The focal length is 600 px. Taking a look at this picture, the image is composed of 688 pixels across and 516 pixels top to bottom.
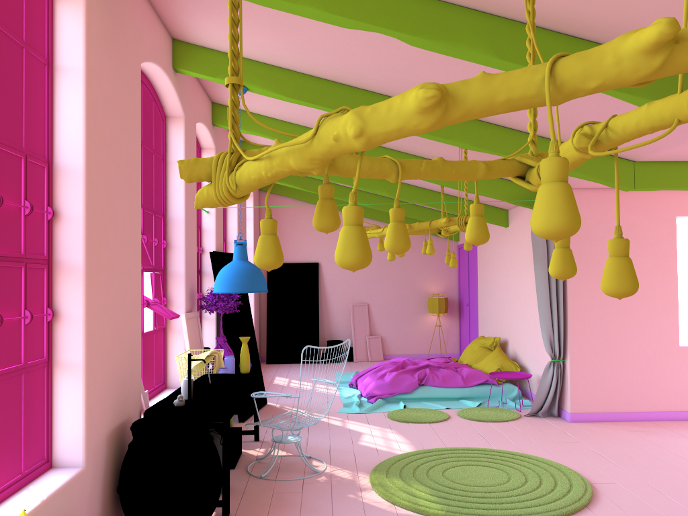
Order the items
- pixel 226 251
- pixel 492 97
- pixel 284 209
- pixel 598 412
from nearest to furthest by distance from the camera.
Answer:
pixel 492 97 → pixel 598 412 → pixel 226 251 → pixel 284 209

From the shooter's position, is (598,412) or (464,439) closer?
(464,439)

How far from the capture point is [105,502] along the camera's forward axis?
3.84 meters

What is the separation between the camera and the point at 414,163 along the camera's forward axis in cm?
229

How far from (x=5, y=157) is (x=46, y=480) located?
1.77 meters

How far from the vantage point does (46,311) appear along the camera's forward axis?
3499mm

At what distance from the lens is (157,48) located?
517 cm

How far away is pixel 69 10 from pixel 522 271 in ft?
23.9

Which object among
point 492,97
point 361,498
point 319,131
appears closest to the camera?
point 492,97

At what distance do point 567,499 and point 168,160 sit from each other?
486cm

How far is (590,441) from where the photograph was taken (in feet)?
21.6

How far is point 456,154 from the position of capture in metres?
7.22

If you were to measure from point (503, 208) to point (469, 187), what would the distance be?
2.24 metres

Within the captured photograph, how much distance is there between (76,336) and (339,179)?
21.8ft

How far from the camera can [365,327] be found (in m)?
13.3

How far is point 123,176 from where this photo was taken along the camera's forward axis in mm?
4252

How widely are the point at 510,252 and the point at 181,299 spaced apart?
5700 millimetres

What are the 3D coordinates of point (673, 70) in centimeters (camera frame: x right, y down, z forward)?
(66, -39, 119)

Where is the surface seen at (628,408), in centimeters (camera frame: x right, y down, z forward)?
(357, 180, 747)

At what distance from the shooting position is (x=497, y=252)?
10.5 meters

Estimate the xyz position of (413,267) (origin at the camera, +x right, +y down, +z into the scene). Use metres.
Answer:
(1.57, 0.06, 13.48)

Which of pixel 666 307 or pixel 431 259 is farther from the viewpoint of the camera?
pixel 431 259

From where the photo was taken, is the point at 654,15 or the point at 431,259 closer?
the point at 654,15
